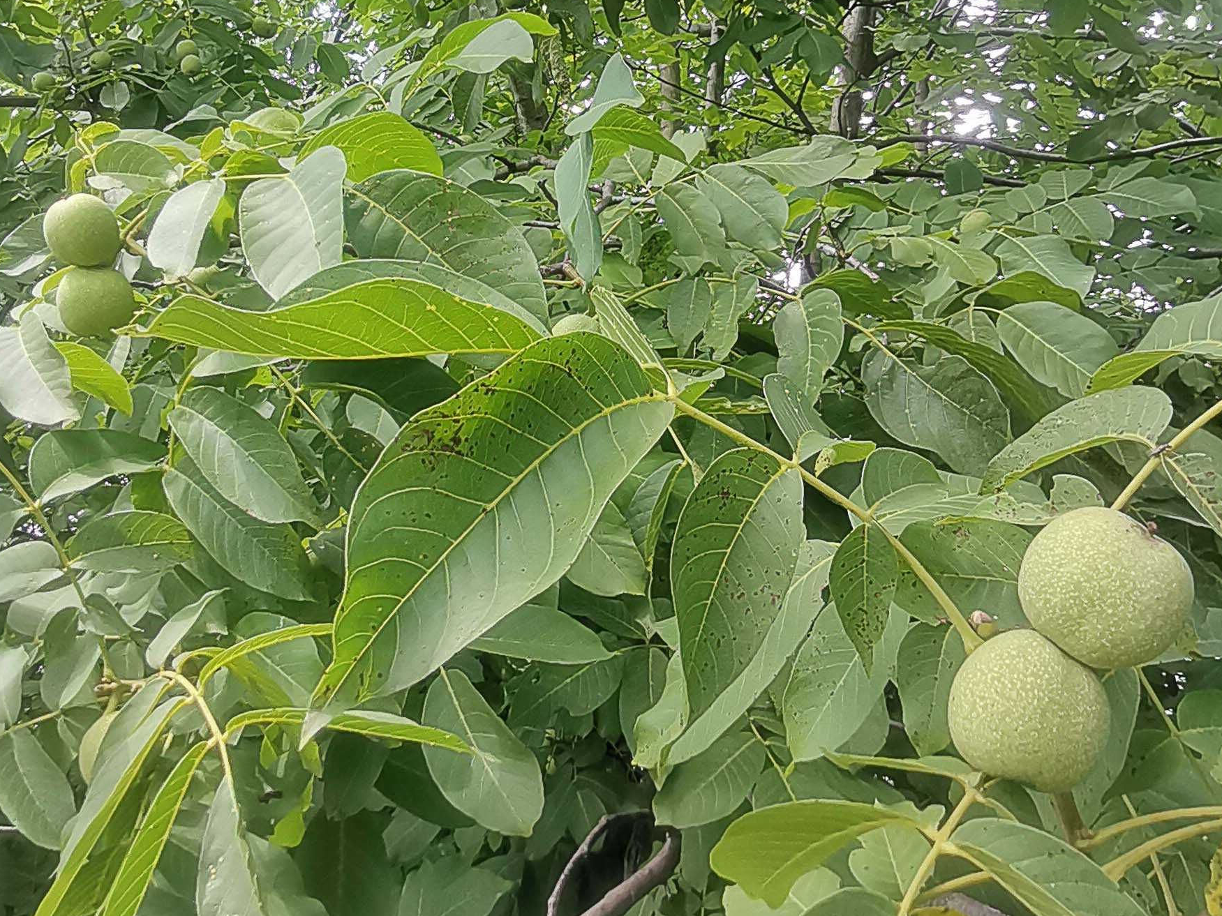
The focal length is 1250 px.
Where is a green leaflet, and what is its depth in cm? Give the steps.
Pixel: (355, 318)
Edge pixels: (150, 327), (537, 327)
Size in pixels = 537 - 150 = 387 px
Real size ≈ 9.6 cm
Depth = focal length × real size / size in pixels = 1250 × 9.6 / 387 = 31.0 cm
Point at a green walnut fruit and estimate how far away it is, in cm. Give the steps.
Pixel: (1105, 587)
Edge pixels: (1027, 550), (1184, 628)
Size in pixels = √((1184 - 1027)² + (628 - 550)²) = 175 px
Real size ≈ 4.9 cm
Depth = focal length × real size / size in pixels = 1250 × 4.9 / 175 = 35.0 cm
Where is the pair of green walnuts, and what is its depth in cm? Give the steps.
Pixel: (1068, 648)
Edge pixels: (988, 776), (1146, 525)
Size in pixels = √((1146 - 988)² + (776 - 525)²) = 297 px
Real size ≈ 8.2 cm
Depth = focal length × real size / size in pixels = 1250 × 8.2 / 297 = 34.5 cm
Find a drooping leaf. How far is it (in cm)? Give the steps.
Pixel: (487, 507)
Edge pixels: (323, 694), (624, 352)
Size in pixels = √((624 - 323)² + (694 - 352)²) = 456 px
Real size ≈ 11.2 cm
Depth = focal length × real size / size in pixels = 1250 × 11.2 / 456 = 30.7 cm
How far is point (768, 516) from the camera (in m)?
0.348
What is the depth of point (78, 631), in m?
0.431
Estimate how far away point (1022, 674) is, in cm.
34.3
